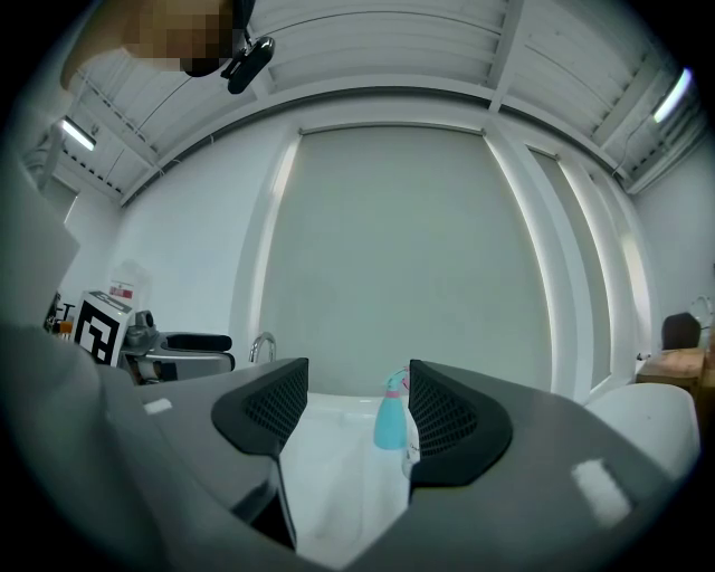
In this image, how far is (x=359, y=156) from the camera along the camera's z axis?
3.106 ft

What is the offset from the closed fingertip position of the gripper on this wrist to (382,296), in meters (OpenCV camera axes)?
(0.109, 0.004, 0.607)

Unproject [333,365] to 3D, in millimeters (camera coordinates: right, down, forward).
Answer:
(-105, 344, 658)

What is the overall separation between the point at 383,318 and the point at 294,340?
0.402m

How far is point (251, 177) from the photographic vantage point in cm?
76.6

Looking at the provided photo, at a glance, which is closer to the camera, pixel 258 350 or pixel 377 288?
pixel 258 350

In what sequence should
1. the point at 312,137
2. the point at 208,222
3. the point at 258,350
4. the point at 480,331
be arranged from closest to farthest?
1. the point at 258,350
2. the point at 480,331
3. the point at 208,222
4. the point at 312,137

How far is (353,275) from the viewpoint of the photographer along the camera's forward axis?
74.9 centimetres

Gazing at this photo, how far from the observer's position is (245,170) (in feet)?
2.610

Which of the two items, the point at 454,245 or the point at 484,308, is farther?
the point at 454,245

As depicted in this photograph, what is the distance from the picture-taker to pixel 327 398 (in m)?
0.475

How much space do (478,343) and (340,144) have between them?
1.465 meters

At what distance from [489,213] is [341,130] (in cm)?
123.6

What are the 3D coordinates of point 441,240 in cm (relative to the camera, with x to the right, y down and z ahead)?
(40.0, -20.5, 75.3)

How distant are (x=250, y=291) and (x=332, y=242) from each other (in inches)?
17.77

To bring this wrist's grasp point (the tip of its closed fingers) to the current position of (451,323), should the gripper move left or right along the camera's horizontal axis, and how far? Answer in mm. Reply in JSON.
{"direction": "right", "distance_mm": 403}

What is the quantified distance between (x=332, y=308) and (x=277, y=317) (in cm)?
26.7

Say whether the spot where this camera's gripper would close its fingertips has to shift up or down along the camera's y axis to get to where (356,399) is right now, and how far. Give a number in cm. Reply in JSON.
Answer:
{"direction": "down", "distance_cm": 31.4}

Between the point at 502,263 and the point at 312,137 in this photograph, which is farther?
the point at 312,137

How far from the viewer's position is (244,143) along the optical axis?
91.1cm

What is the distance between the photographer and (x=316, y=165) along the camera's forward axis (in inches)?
37.80

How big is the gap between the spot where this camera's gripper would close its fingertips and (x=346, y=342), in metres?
0.604

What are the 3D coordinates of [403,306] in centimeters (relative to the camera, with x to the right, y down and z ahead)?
(19.0, 9.9, 69.4)

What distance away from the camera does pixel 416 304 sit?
2.269ft

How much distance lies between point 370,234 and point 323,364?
2.066 feet

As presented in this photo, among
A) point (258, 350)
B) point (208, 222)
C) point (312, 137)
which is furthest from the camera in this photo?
point (312, 137)

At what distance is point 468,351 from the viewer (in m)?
0.618
